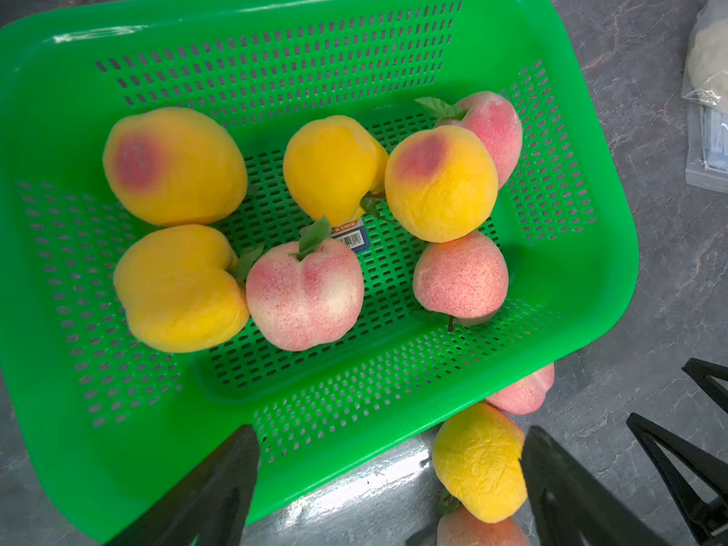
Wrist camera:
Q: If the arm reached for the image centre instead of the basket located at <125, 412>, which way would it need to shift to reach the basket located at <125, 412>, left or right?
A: left
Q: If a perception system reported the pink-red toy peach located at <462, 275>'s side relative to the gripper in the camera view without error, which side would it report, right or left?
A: right
